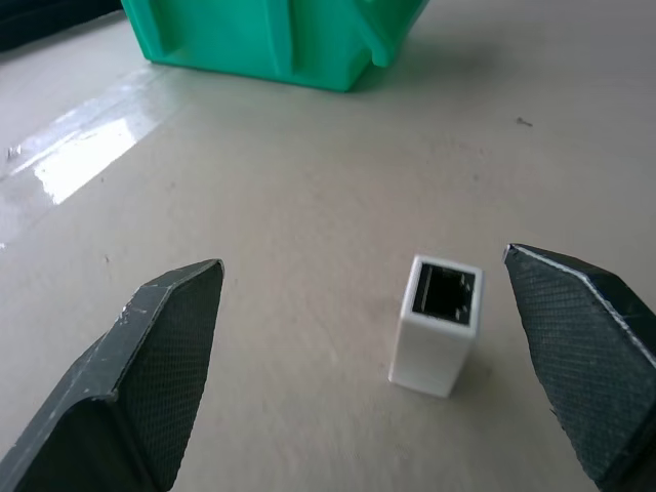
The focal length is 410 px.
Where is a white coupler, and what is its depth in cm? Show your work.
Pixel: (439, 323)
Edge pixels: (399, 319), (477, 336)
Size in the image = sqrt((477 - 399)^2 + (336 - 319)^2) = 80 px
Real size: about 1.7 cm
Depth = focal length * real size / size in the image = 410 * 1.7 / 80 = 8.7 cm
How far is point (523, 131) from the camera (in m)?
0.194
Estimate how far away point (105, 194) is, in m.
0.181
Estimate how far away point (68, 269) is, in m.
0.151
